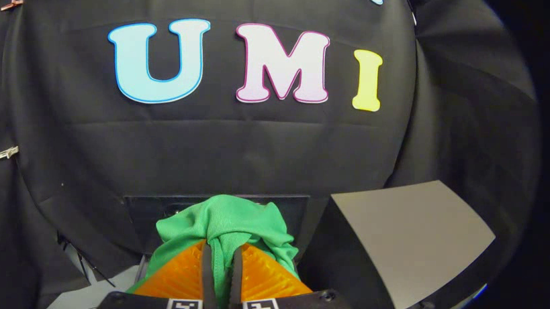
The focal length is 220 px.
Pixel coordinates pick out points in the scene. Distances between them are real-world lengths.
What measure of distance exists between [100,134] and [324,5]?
0.986 metres

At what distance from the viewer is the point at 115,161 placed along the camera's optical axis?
59.7 centimetres

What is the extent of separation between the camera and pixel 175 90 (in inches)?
23.45

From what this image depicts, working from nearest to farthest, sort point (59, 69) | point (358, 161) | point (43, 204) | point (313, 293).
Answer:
point (313, 293), point (59, 69), point (43, 204), point (358, 161)

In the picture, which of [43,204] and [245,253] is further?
[43,204]

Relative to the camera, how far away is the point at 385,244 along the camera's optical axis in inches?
11.20

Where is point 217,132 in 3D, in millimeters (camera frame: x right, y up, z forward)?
(-187, 84, 704)

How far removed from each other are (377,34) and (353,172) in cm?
74.9

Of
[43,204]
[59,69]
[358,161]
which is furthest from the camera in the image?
[358,161]

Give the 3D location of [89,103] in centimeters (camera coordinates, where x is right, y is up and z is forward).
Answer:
(-56.9, 19.0, 49.0)

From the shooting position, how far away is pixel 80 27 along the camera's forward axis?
36.7 centimetres

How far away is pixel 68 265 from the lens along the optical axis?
1.878 feet

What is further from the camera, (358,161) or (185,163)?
(358,161)

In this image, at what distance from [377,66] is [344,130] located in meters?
0.373

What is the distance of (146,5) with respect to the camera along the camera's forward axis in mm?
440

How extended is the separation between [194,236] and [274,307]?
0.087 meters

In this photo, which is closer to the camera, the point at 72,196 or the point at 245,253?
the point at 245,253

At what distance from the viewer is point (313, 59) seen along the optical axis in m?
0.729

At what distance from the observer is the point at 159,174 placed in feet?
2.230

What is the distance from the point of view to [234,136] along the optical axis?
2.401 feet

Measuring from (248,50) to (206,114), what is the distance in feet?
0.924

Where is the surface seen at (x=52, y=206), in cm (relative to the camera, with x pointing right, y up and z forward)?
(-88.4, -26.4, 52.2)

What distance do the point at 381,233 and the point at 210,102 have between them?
2.010ft
